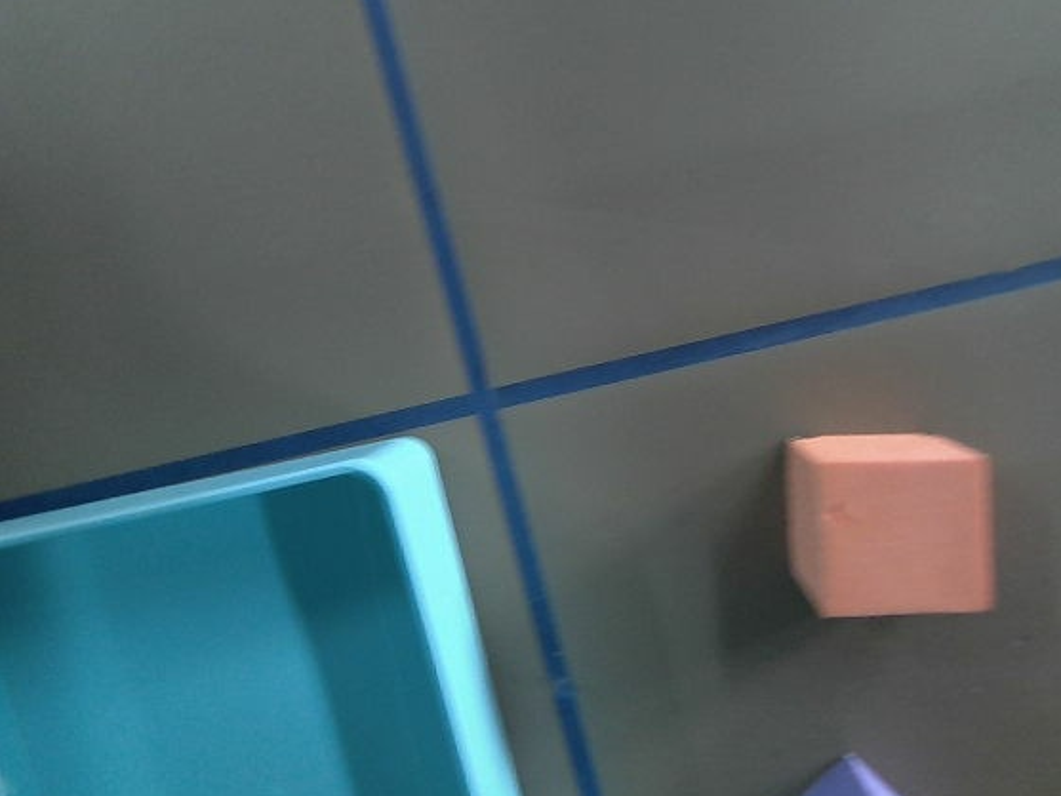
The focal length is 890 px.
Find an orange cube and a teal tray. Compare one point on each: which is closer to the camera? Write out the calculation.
Orange cube: at (888, 507), depth ≈ 30.1 cm
Teal tray: at (254, 640), depth ≈ 37.2 cm
Compare the depths: 30.1 < 37.2
Closer: orange cube
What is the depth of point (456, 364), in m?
0.363
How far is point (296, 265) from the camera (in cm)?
36.2
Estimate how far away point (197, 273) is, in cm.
36.3
